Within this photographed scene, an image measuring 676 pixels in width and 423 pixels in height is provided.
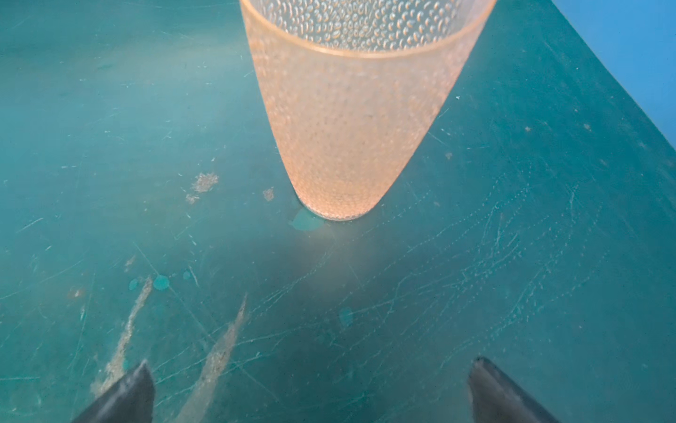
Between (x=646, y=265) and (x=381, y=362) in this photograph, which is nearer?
(x=381, y=362)

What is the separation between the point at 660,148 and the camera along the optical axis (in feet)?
0.759

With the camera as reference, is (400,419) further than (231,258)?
No

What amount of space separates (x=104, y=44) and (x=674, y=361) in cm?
40.5

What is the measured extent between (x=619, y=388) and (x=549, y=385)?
0.104 ft

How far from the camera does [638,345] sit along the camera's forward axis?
174 millimetres

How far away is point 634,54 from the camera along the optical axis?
28.0cm

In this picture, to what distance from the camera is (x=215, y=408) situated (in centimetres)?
14.3

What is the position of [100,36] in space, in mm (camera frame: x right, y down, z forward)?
(-200, -137, 239)

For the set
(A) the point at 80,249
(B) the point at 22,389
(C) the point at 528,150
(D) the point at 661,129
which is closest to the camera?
(B) the point at 22,389

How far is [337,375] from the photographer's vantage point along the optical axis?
15.4cm

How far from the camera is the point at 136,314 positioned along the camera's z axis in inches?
6.09

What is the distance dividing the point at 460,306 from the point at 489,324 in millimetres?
15

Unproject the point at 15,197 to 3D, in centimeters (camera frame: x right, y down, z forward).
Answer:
(-19.9, -0.8, 17.3)

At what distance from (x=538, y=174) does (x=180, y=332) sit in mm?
226

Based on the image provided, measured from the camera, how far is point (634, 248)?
19.7cm

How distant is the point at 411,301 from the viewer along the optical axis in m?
0.172
